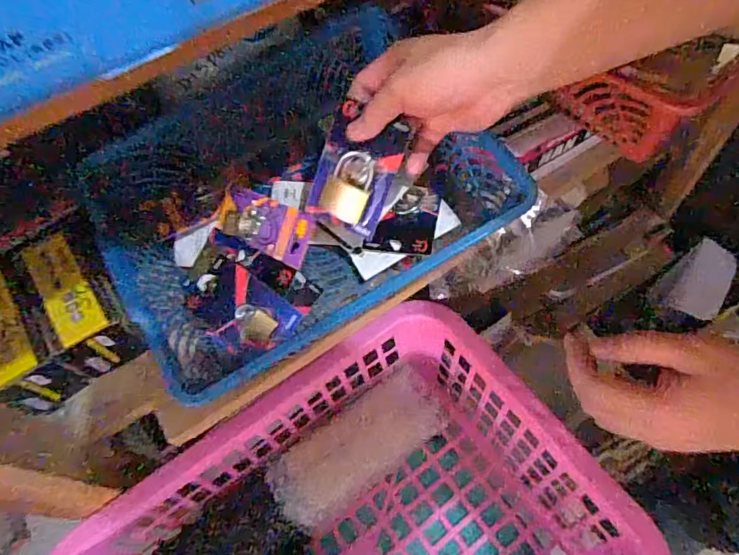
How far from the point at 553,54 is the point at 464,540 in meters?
0.443

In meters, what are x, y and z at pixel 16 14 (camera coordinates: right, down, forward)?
(-0.116, -0.087, 0.168)

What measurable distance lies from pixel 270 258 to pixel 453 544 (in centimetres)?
33.3

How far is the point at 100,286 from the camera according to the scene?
0.409 metres

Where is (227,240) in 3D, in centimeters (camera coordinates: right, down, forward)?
(-11.9, -3.1, 42.7)

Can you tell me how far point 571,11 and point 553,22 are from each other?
0.011 meters

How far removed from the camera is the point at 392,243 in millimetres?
417

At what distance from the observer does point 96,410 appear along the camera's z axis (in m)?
0.415

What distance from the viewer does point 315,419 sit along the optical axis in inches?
19.84

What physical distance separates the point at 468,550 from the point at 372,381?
187mm

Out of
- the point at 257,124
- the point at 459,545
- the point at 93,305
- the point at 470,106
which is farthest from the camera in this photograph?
the point at 459,545

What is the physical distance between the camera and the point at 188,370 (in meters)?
0.407

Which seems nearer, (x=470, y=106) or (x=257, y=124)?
(x=470, y=106)

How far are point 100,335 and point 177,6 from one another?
283mm

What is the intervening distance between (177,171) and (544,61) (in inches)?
12.26

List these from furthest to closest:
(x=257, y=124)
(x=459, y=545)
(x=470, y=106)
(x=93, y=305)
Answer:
(x=459, y=545), (x=257, y=124), (x=93, y=305), (x=470, y=106)

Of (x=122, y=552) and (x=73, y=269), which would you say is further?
(x=122, y=552)

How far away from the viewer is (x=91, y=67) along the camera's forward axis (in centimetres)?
19.2

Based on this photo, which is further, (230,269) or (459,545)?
(459,545)

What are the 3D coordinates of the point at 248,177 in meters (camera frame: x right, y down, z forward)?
(-0.110, -0.091, 0.463)

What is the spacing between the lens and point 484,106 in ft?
1.030

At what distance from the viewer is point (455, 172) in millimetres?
418

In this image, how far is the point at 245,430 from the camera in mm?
459
